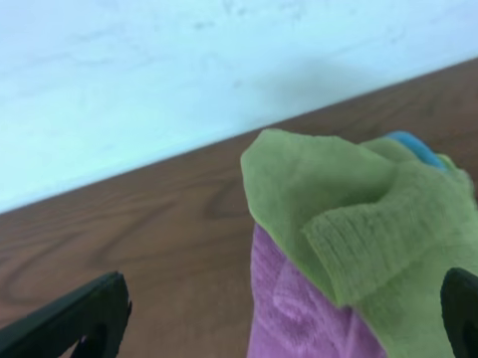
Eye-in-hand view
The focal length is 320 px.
### Are my finger tips less than 10 centimeters off from the purple cloth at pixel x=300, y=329? (Y/N)
N

